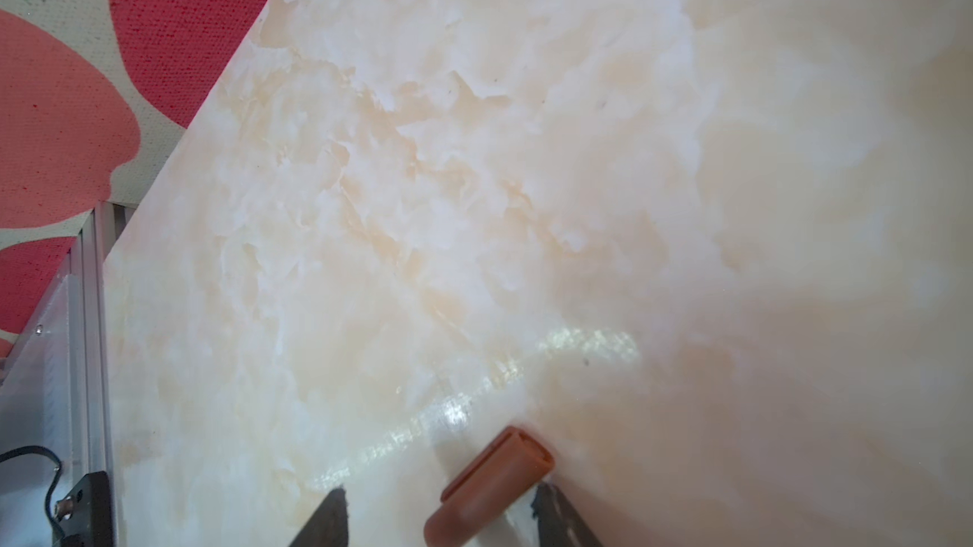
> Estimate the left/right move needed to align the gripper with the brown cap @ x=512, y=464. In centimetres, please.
right by 1.9
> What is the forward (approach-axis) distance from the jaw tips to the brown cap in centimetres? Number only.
0.6
